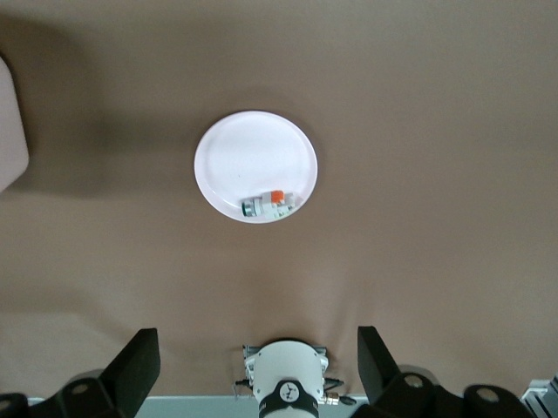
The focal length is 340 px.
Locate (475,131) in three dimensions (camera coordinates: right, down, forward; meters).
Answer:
(0.289, -0.117, 0.497)

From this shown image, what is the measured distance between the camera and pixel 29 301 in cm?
66.7

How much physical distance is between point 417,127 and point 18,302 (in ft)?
2.641

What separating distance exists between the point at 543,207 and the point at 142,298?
75.0 cm

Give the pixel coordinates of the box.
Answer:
(9, 131)

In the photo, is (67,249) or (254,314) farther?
(254,314)

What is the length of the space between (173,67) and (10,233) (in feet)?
1.387

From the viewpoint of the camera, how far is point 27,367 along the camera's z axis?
2.555ft

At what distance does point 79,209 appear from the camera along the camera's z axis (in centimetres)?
55.7

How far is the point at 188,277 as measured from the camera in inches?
25.17

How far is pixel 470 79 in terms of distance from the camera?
0.458 metres

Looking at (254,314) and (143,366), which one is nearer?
(143,366)

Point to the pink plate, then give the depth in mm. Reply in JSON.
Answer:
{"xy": [253, 157], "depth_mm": 510}

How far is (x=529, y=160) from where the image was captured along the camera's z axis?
0.523 metres

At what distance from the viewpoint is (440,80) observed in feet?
1.504

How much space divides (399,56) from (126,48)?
356 mm

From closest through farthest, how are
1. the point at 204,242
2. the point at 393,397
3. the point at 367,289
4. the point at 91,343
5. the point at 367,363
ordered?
the point at 393,397 → the point at 367,363 → the point at 204,242 → the point at 367,289 → the point at 91,343

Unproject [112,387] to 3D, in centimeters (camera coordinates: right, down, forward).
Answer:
(-5.6, 5.9, 11.2)

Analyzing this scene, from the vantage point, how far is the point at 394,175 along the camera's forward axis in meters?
0.534
